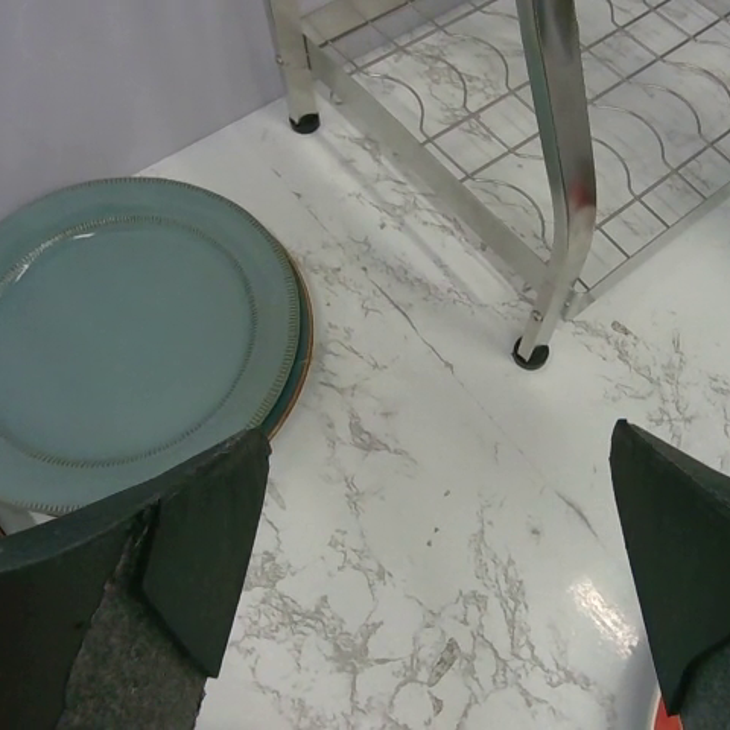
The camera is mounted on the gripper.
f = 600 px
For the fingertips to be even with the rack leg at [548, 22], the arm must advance 14.6 cm.
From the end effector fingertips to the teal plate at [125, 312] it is 30.5 cm.
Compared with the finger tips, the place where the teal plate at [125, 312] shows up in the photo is higher.
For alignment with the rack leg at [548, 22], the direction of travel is right.
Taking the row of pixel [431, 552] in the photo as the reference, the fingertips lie above it.
